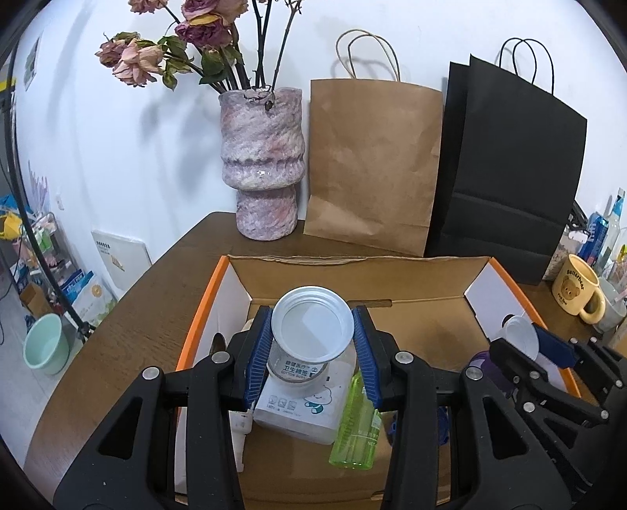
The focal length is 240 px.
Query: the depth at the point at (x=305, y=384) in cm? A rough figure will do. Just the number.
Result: 14
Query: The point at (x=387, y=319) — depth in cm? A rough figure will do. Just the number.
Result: 26
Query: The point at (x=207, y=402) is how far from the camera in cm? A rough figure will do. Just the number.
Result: 5
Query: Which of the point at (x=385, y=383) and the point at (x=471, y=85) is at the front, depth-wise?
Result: point at (x=385, y=383)
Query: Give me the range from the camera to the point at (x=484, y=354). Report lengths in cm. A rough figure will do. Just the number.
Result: 19
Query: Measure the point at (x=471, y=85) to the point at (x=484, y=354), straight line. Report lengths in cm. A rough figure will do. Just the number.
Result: 32
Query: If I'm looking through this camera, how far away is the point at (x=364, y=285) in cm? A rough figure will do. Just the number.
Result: 27
